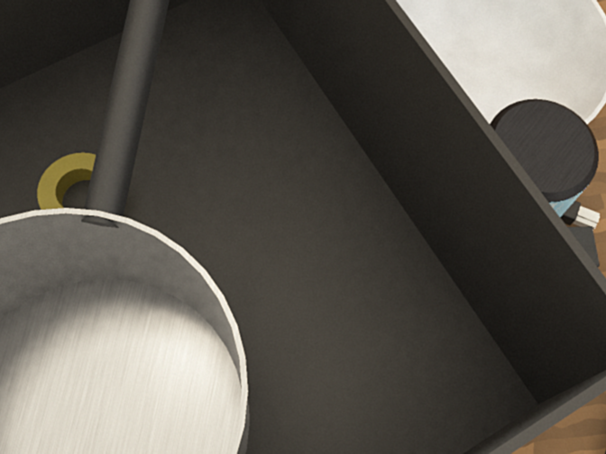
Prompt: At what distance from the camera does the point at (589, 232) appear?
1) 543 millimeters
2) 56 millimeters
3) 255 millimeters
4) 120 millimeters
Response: 1

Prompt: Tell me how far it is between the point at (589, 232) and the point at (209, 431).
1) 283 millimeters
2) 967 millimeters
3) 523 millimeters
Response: 1

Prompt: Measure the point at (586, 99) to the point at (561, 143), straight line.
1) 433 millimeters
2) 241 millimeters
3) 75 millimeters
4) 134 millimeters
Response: 4

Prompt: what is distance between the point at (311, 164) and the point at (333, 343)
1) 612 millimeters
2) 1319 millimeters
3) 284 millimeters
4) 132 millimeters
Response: 4

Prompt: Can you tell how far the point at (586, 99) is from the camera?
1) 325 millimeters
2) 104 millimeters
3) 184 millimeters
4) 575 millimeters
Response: 4

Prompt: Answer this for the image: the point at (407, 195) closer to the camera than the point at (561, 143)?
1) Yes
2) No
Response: 2

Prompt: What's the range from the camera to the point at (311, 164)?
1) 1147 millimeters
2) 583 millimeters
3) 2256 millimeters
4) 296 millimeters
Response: 2

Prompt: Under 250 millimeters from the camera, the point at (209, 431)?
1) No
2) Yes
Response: 1

